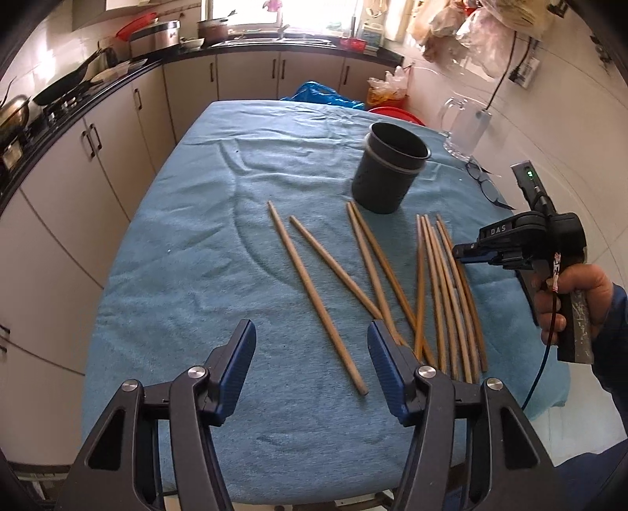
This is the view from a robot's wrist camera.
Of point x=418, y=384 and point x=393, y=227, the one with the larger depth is point x=393, y=227.
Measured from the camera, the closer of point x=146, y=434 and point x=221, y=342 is point x=146, y=434.
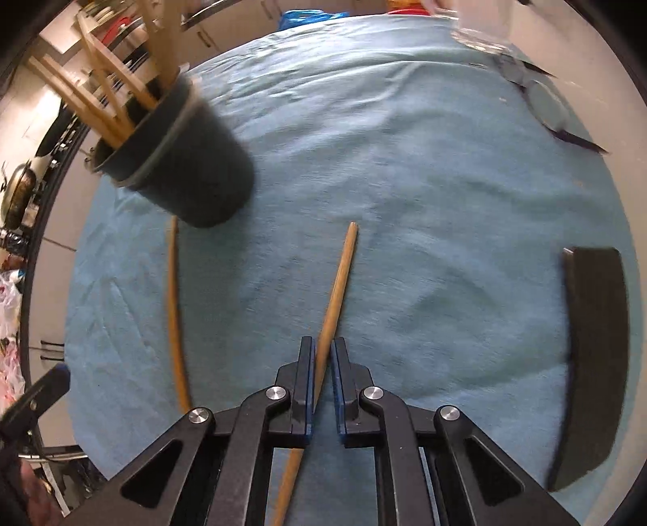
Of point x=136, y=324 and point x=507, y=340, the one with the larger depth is point x=136, y=324.
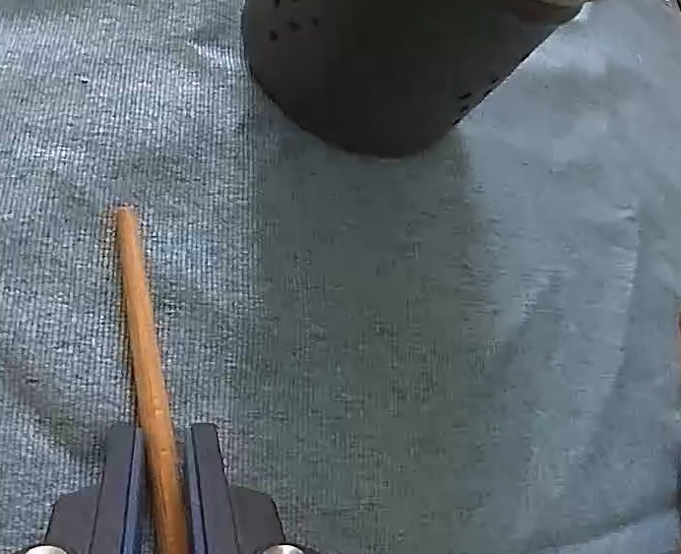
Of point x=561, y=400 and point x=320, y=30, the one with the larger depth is point x=561, y=400.
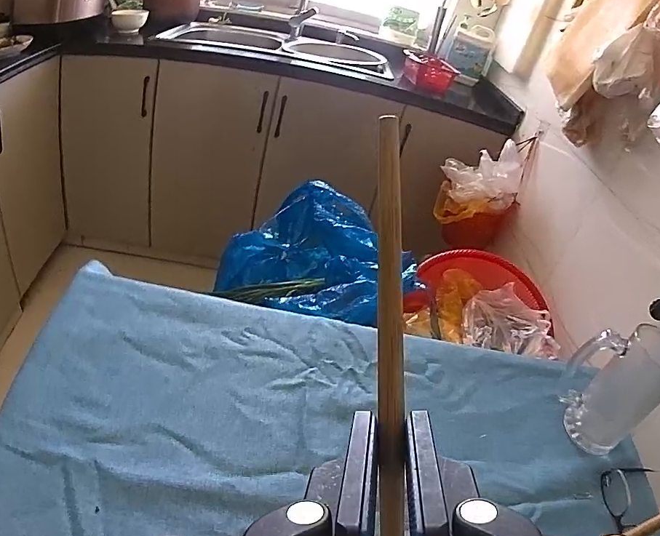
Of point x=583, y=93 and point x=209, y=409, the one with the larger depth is point x=583, y=93.
